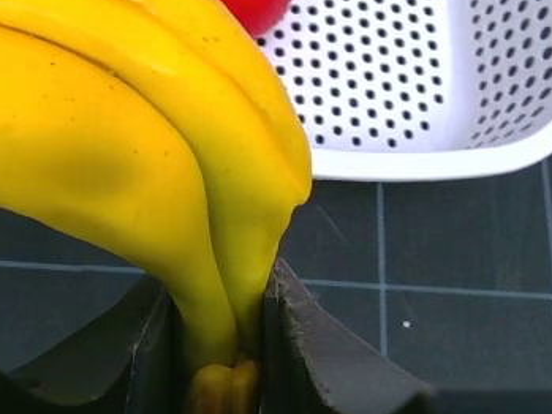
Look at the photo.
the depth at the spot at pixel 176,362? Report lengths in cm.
11.9 cm
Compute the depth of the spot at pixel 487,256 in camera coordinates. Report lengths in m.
0.356 m
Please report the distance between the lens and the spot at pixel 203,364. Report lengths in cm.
11.6 cm
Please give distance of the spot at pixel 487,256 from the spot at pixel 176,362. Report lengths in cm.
27.4 cm
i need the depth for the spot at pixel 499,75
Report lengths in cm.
35.3 cm
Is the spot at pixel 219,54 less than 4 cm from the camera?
no
